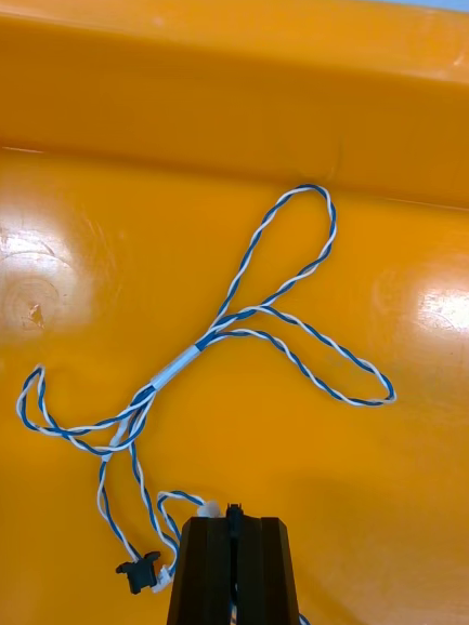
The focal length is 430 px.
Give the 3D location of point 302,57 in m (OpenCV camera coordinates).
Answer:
(0.014, -0.053, 0.090)

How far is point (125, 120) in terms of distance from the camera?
0.123 m

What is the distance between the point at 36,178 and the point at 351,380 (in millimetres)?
133

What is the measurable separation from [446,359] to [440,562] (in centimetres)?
7.5

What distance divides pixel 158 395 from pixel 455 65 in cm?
12.5

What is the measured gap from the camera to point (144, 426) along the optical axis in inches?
5.93

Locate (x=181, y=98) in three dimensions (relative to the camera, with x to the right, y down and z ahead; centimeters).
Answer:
(-1.3, -5.4, 10.9)

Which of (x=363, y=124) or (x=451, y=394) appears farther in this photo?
(x=451, y=394)

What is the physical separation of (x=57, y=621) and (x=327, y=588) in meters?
0.098

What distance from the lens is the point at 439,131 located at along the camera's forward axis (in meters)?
0.108

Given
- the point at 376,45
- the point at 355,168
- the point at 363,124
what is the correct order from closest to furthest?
1. the point at 376,45
2. the point at 363,124
3. the point at 355,168

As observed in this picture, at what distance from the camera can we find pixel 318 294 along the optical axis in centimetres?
15.3

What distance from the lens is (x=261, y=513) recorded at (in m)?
0.152

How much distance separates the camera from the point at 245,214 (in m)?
0.153

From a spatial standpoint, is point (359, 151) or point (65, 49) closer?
point (65, 49)

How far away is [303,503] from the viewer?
15.2cm

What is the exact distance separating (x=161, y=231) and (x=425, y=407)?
114mm

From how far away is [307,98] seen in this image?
102 mm

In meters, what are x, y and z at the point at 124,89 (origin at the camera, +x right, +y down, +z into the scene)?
(-0.028, -0.056, 0.108)

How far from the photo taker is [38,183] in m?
0.151

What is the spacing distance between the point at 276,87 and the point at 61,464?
0.138 metres

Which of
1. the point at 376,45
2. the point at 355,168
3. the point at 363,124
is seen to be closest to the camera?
the point at 376,45
